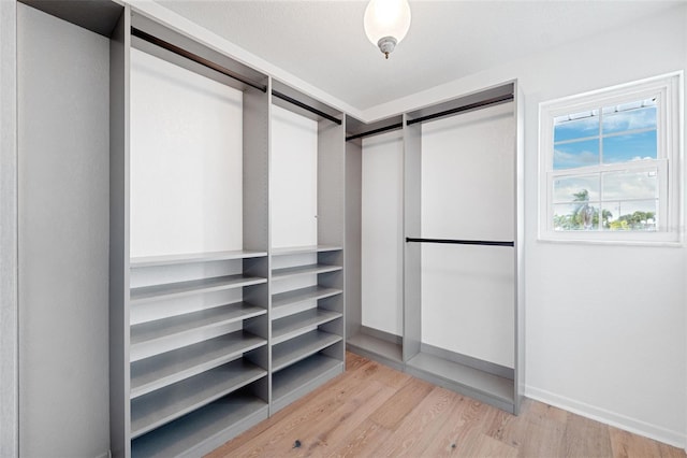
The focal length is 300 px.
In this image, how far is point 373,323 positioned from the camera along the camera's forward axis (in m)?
3.41

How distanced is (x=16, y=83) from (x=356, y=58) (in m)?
2.10

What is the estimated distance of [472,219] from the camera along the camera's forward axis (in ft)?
8.91

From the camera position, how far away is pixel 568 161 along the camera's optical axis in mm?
2291

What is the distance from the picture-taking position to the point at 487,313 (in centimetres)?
264

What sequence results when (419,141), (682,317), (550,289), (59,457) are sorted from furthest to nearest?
(419,141) → (550,289) → (682,317) → (59,457)

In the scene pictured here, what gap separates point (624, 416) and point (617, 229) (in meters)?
1.23

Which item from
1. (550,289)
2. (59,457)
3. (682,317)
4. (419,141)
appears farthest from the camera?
(419,141)

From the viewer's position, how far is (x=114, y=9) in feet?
4.80

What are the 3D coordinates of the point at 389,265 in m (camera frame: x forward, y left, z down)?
(3.29, -0.50, 0.39)

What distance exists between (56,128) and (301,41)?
164cm

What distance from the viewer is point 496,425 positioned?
2023 mm

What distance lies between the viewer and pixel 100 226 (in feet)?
5.38

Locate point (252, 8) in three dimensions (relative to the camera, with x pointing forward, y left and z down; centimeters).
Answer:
(195, 58, -142)

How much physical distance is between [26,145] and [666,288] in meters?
3.60

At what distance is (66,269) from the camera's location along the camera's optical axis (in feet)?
5.06

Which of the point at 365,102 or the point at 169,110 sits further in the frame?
the point at 365,102

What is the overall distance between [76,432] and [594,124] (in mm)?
3736

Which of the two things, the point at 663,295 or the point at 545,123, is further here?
the point at 545,123

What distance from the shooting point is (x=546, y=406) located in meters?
2.24

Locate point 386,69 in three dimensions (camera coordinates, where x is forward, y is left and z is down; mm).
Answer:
(2674, -383, -1406)

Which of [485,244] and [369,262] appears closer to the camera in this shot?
[485,244]

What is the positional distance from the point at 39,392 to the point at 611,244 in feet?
11.1
